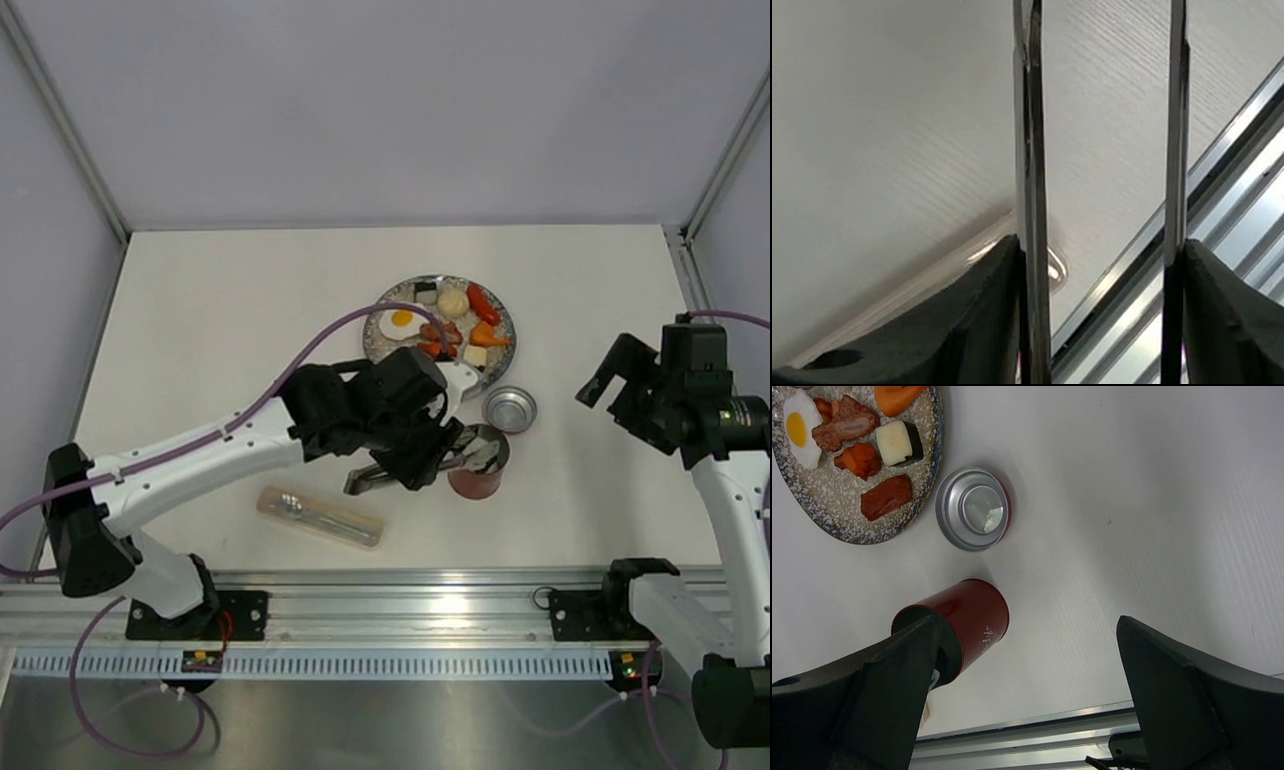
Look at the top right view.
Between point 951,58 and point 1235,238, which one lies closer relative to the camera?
point 951,58

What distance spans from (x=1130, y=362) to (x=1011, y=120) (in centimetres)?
17.3

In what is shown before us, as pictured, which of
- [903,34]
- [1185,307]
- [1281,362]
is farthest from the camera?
[903,34]

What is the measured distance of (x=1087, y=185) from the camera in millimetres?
332

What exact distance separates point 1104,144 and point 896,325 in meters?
0.245

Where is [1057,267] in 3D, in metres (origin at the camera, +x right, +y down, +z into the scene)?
(0.018, 0.044, 0.344)

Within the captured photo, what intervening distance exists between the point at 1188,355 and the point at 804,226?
10.21 inches

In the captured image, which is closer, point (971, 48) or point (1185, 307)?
point (1185, 307)

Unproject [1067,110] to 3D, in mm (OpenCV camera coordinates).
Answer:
(23, -45, 318)

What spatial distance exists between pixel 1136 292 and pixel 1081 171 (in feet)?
0.284

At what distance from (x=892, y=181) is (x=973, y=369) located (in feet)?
0.813

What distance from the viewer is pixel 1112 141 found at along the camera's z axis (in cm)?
32.4

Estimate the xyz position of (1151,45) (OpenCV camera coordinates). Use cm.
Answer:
(6.7, -8.0, 30.7)

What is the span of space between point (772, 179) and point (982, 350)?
26.4 centimetres

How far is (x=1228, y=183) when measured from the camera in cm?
33.3

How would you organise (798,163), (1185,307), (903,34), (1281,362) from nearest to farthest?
(1281,362) → (1185,307) → (903,34) → (798,163)

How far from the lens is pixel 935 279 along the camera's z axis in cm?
34.0

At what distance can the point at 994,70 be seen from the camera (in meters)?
0.311

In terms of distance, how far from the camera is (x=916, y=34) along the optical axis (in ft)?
1.001

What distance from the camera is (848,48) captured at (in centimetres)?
30.7

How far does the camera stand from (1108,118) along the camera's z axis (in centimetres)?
32.0

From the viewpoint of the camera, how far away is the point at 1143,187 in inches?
13.10
